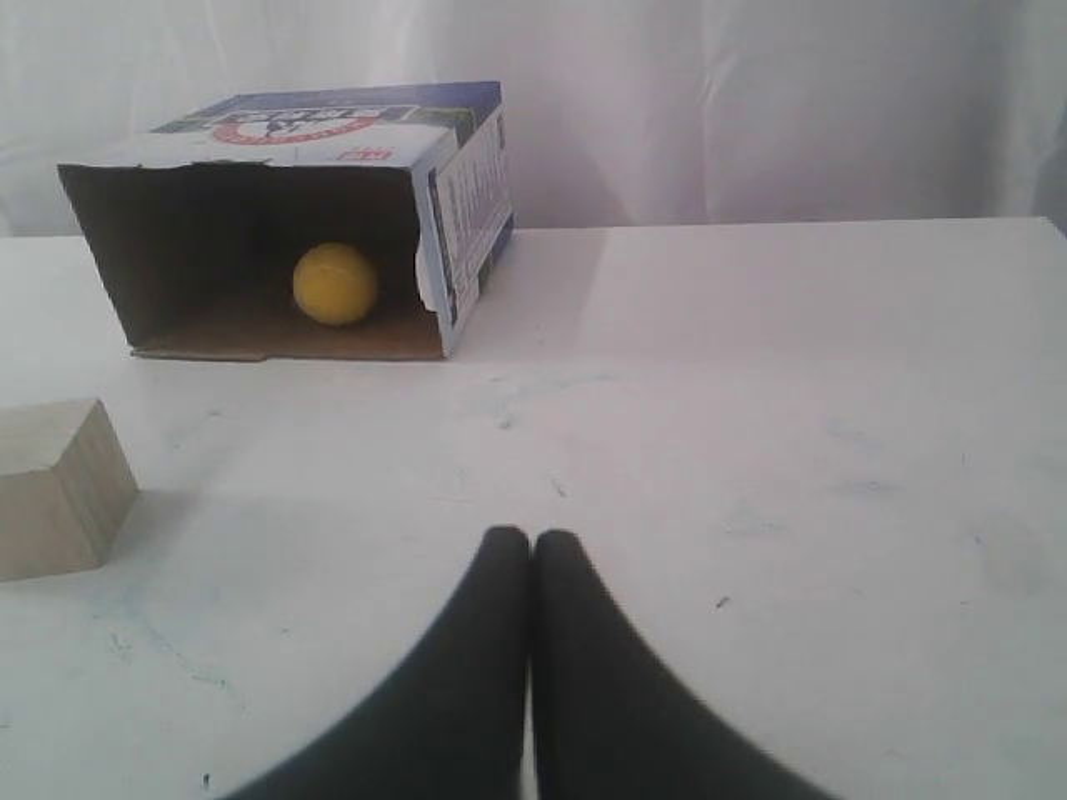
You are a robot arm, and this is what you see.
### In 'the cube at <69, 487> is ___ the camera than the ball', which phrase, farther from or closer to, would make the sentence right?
closer to

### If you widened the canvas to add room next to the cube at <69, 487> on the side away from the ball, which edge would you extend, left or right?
left

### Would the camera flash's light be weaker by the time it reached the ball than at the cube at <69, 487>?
yes

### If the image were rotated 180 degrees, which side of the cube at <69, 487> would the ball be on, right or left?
left

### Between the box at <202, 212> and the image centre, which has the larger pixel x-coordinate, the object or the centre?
the centre

